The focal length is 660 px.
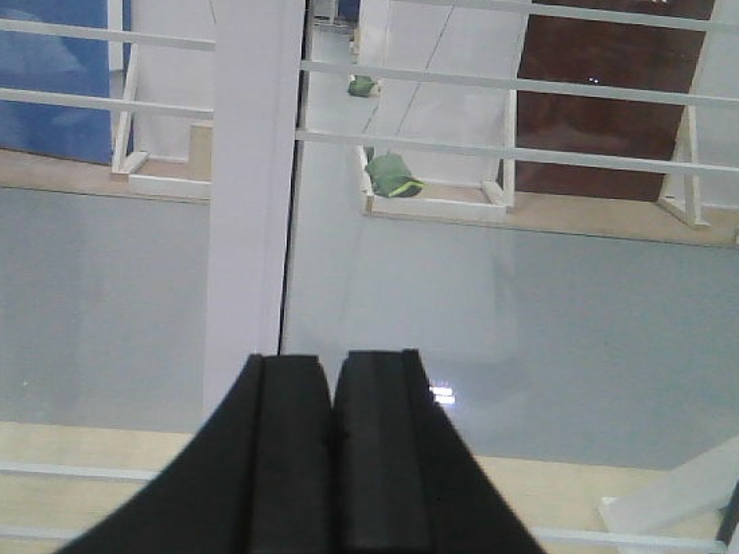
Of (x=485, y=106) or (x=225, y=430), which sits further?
(x=485, y=106)

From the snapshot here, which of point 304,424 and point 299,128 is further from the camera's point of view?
point 299,128

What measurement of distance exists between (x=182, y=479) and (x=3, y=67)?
2.096 ft

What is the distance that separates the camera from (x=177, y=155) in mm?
596

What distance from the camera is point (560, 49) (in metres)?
0.59

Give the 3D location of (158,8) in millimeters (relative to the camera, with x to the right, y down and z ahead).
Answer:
(-188, -239, 572)

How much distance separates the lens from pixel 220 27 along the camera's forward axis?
51.9 centimetres

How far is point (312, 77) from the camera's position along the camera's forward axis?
1.839 ft

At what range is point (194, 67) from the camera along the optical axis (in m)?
0.58

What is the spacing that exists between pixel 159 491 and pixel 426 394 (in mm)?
42

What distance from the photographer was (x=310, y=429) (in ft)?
0.30

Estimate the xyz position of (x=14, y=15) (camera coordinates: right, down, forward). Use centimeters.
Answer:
(-32.1, -23.7, 57.5)

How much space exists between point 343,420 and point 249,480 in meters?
0.02

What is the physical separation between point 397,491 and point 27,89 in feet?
2.06

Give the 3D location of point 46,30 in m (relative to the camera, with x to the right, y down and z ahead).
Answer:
(-0.294, -0.225, 0.582)

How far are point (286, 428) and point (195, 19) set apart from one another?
571mm

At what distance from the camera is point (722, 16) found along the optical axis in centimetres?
64.8

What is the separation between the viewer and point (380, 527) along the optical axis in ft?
0.25

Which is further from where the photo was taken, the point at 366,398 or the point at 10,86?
the point at 10,86

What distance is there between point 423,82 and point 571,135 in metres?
0.15

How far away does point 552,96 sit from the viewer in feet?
1.98
